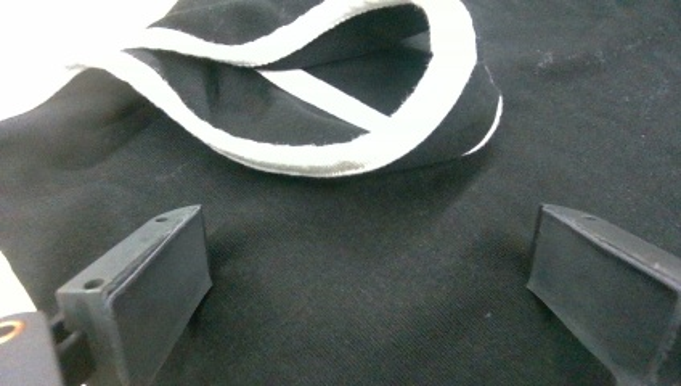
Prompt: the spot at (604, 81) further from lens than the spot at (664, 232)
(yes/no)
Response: Yes.

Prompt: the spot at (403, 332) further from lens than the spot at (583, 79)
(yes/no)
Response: No.

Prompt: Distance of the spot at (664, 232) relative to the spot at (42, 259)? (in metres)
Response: The actual distance between the spot at (42, 259) and the spot at (664, 232) is close to 0.173 meters.

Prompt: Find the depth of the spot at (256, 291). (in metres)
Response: The range from the camera to the spot at (256, 291) is 0.092 meters.

